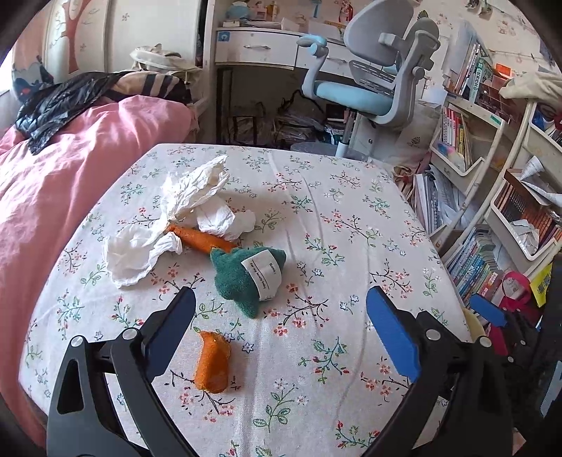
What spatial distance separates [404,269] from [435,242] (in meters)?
0.719

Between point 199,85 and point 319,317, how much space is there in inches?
42.52

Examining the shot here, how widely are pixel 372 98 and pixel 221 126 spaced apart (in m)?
0.965

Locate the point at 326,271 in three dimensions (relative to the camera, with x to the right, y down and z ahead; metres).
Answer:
(0.049, 0.044, 0.217)

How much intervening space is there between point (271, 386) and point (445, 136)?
3.252 feet

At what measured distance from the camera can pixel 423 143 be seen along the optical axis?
29.99 inches

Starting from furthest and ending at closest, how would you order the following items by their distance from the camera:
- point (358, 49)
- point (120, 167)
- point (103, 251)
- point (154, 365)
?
point (358, 49), point (120, 167), point (103, 251), point (154, 365)

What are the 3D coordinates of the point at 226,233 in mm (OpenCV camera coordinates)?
(-53, 4, 210)

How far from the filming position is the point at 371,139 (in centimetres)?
102.9

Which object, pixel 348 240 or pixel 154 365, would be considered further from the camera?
pixel 348 240

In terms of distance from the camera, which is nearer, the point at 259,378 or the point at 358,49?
the point at 259,378

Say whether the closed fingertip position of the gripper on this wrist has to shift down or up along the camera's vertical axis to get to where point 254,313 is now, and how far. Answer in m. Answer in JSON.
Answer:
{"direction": "down", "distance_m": 0.035}

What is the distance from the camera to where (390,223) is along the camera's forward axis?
0.937 ft

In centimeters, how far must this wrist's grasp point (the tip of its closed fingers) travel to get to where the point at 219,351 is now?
6.7

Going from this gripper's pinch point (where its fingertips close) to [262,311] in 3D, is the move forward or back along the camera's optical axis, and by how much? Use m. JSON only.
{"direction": "forward", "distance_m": 0.048}

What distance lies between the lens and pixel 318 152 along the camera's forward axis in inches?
39.53

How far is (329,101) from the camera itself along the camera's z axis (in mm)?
666

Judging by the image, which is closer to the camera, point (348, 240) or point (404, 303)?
point (404, 303)

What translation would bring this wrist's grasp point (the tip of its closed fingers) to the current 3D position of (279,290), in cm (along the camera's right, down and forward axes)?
(0.1, 2.3, 6.6)

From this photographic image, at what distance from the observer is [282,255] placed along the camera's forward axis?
0.203 metres

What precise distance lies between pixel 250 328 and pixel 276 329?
0.021 meters

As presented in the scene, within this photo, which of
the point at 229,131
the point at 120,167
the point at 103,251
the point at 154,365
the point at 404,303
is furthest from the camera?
the point at 229,131

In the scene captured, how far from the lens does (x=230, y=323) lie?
16.6 centimetres

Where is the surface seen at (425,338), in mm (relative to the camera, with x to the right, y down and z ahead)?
(56, 42, 60)

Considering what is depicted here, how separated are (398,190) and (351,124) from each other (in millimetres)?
609

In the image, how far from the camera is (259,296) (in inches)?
6.72

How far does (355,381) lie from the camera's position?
13.5 cm
